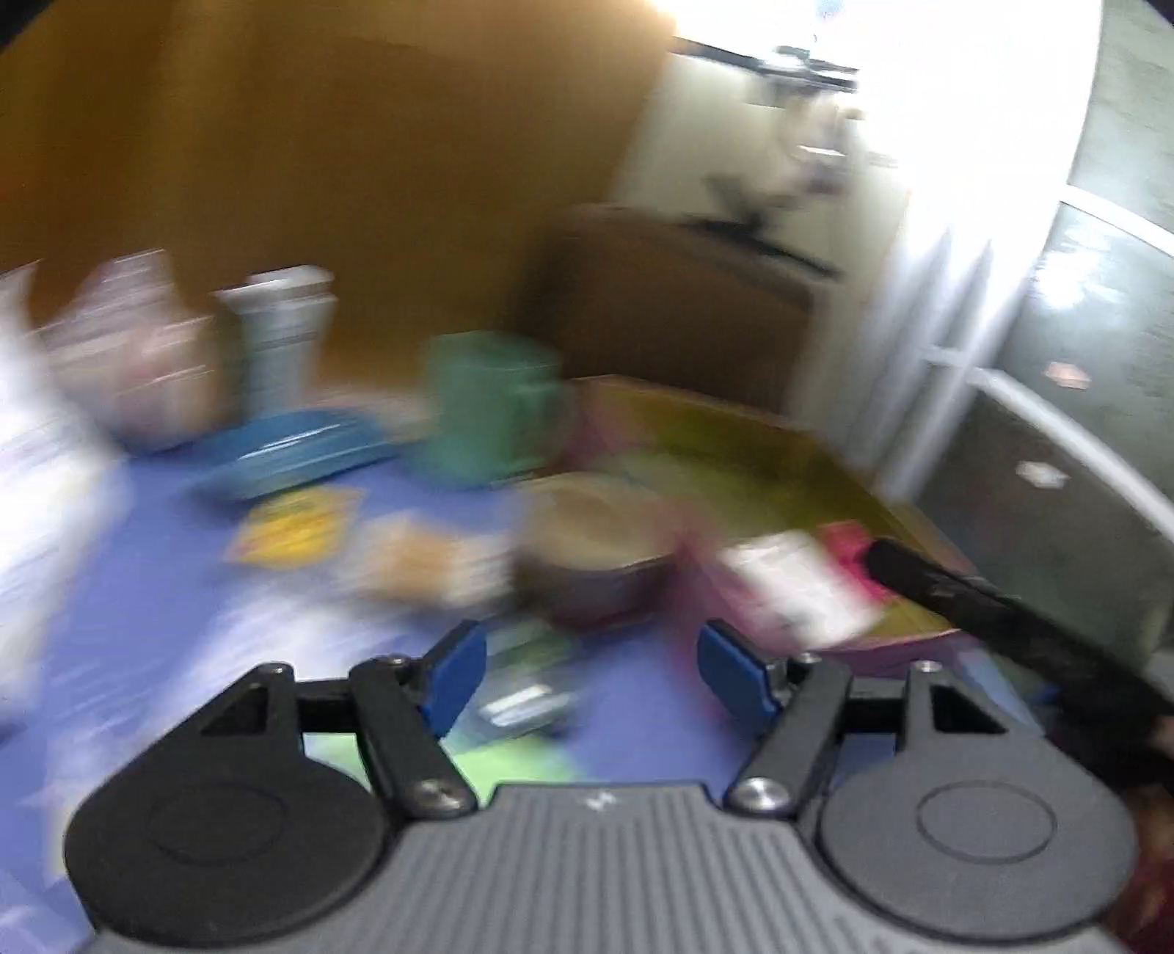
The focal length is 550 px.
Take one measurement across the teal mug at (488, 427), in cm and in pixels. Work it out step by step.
Real span ~ 12.2 cm
Edge pixels: (479, 486), (503, 333)
Span in the image = sqrt((503 - 479)**2 + (486 - 333)**2) = 155 px
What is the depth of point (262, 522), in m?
0.262
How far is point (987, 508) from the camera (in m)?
0.518
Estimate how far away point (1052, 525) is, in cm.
44.4
